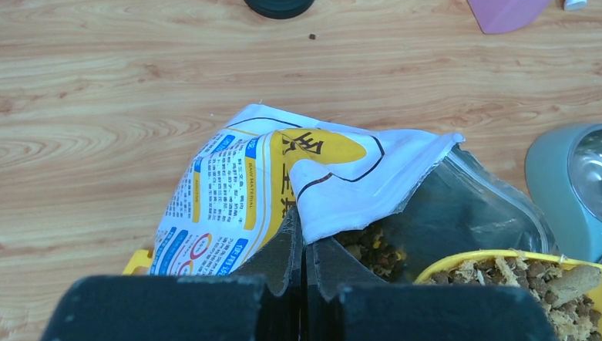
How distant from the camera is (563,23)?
0.498 m

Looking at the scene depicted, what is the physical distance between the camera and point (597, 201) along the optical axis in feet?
1.355

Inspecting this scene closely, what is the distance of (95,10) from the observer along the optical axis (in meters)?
0.452

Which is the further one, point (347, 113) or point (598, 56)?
point (598, 56)

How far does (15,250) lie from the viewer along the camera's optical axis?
38.0 cm

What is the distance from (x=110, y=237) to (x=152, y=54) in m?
0.238

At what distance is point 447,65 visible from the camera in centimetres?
46.9

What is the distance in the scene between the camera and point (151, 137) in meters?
0.419

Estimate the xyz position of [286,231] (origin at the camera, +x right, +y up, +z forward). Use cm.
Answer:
(-0.5, -2.1, 11.8)

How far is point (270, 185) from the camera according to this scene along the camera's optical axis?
0.152 m

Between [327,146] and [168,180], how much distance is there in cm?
30.7

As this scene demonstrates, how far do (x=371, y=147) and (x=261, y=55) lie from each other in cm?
34.2

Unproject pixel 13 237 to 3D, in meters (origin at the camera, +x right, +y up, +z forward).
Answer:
(-0.330, -0.077, 0.383)

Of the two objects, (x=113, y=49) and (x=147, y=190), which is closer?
(x=147, y=190)

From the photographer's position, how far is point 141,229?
15.51 inches

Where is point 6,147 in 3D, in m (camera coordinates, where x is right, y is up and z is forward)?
(-0.354, 0.027, 0.404)

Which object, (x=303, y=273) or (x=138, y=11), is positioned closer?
(x=303, y=273)

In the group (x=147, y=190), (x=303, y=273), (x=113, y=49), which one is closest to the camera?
(x=303, y=273)

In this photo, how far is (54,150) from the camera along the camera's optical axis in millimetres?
408

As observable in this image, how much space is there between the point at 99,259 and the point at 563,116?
0.637 meters

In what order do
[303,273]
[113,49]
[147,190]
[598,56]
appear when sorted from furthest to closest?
[598,56] > [113,49] > [147,190] > [303,273]

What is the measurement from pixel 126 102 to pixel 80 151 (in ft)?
0.268

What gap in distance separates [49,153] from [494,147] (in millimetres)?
569
